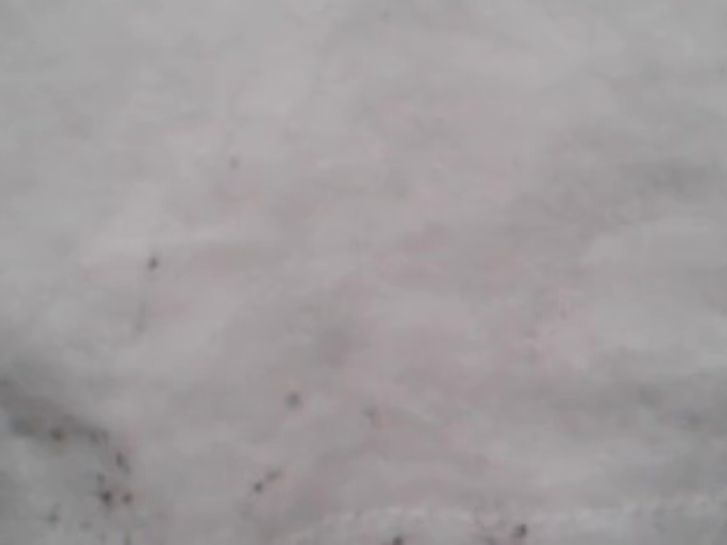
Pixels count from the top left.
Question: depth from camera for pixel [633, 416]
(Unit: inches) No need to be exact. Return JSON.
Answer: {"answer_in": 5}

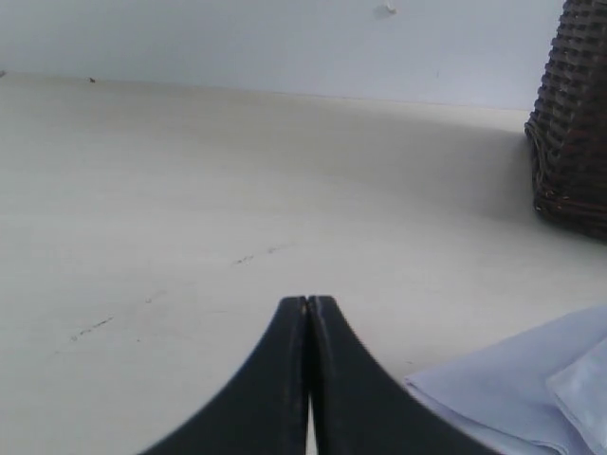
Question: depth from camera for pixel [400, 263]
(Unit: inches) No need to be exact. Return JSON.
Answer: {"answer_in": 15}

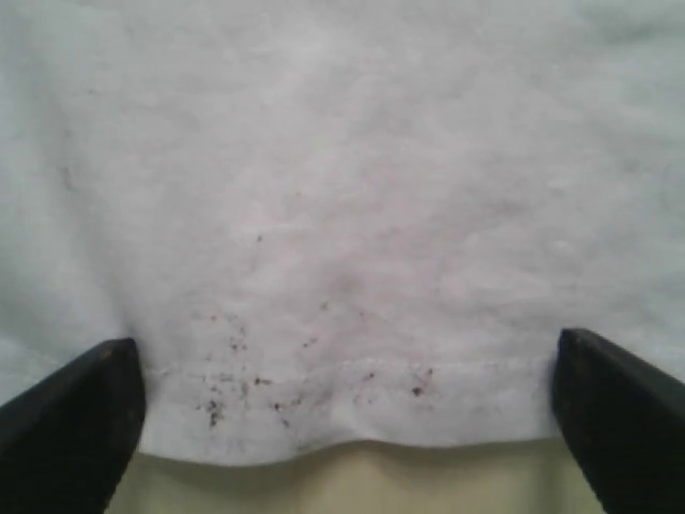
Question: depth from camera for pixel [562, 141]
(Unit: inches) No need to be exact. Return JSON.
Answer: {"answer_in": 5}

